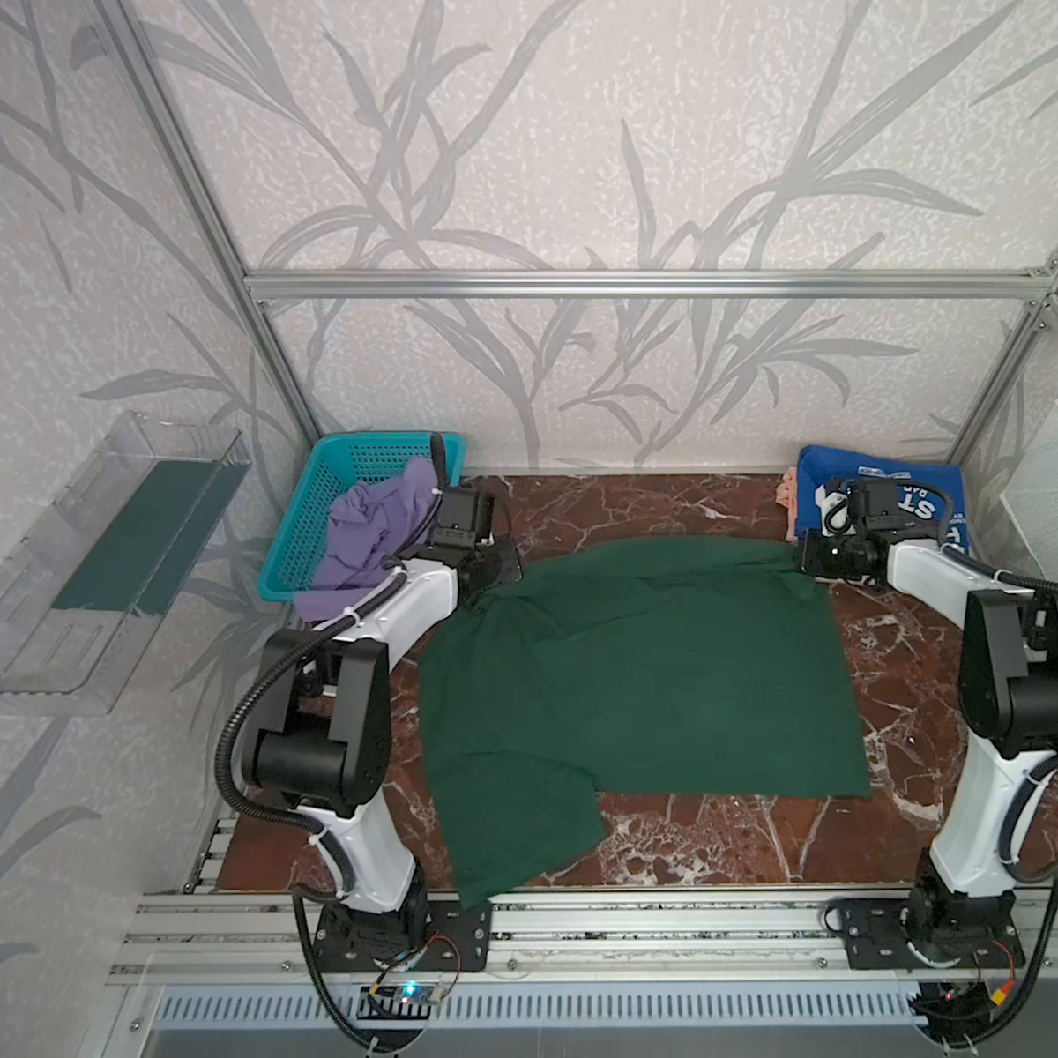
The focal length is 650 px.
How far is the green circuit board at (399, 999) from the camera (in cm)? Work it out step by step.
Physical span: about 8.8 cm
Endpoints: (359, 999), (439, 999)
Span in pixels = 439 - 359 = 80 px
Depth = focal length * physical span / span in pixels = 650 * 8.8 / 80 = 71.5 cm
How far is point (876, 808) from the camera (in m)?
0.85
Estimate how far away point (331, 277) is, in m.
0.97
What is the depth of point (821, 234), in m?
0.94
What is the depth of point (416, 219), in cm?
92.1
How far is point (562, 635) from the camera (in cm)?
100.5
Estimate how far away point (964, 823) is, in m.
0.62
